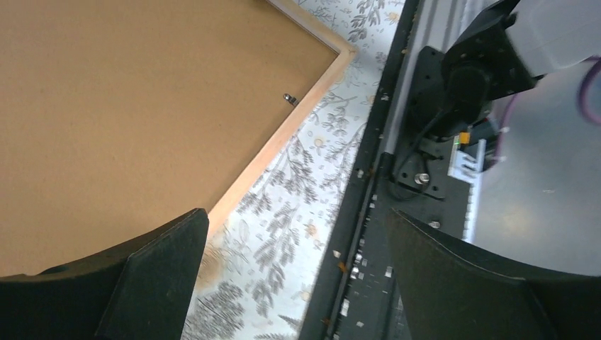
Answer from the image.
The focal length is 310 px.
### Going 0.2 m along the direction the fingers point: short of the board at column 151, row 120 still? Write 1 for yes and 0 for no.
0

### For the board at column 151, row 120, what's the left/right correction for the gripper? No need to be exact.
Looks like 0.15 m left.

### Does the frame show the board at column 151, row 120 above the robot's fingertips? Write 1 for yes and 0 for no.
1.

